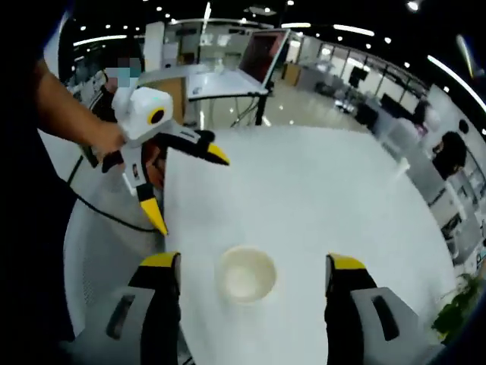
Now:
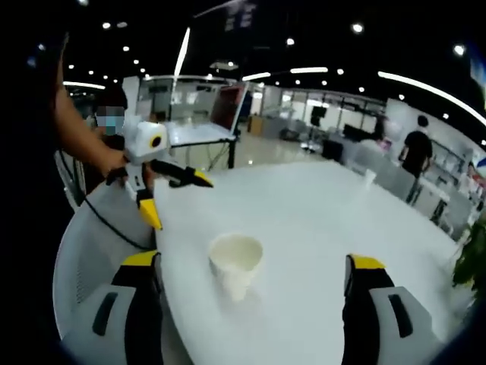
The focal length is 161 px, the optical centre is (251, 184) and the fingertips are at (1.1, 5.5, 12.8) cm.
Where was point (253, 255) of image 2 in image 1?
[264, 274]
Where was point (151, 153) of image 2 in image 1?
[152, 130]
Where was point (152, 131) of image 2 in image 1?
[152, 104]
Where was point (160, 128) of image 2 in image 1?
[164, 99]
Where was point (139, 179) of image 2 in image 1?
[138, 168]
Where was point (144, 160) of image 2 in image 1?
[144, 140]
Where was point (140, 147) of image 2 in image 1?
[135, 127]
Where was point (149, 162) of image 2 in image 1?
[153, 138]
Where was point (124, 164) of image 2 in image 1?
[120, 147]
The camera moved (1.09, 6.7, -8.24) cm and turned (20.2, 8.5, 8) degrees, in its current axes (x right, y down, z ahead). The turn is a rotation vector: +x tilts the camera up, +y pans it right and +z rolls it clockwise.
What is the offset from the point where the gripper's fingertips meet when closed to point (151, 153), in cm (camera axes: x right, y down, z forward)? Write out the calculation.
Same point in image 1: (152, 130)
Lens distortion: significant, but it mostly cancels in the depth
Without the rotation = (152, 130) rotated by (-20.2, -8.5, -8) degrees = (117, 203)
Disparity in y = 203 - 153 = 50 px
Pixels from centre = 203 - 184 = 19 px
Depth = (focal length * move down - pixels from centre * move ahead) / disparity = (161 * 6.7 - 19 * (-8.24)) / 50 = (1078.7 - (-156.56)) / 50 = 1235.26 / 50 = 24.7 cm
Right of the camera ≈ -18.0 cm
Down from the camera ≈ -5.5 cm
From the fingertips = (right, down, depth) - fingertips = (-18.0, -5.5, 24.7) - (1.1, 5.5, 12.8) = (-19.1, -11.0, 11.9) cm
Would the fingertips close on that exact spot? no
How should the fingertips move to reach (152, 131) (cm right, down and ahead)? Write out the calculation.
Same point in image 1: (152, 104)
Lens distortion: significant, but it mostly cancels in the depth
Without the rotation = (152, 104) rotated by (-20.2, -8.5, -8) degrees = (120, 177)
Disparity in y = 177 - 131 = 46 px
Pixels from centre = 177 - 184 = -7 px
Depth = (focal length * move down - pixels from centre * move ahead) / disparity = (161 * 6.7 - (-7) * (-8.24)) / 46 = (1078.7 - 57.68) / 46 = 1021.02 / 46 = 22.2 cm
Right of the camera ≈ -16.6 cm
Down from the camera ≈ -8.9 cm
From the fingertips = (right, down, depth) - fingertips = (-16.6, -8.9, 22.2) - (1.1, 5.5, 12.8) = (-17.7, -14.4, 9.4) cm
Would the fingertips close on that exact spot? no
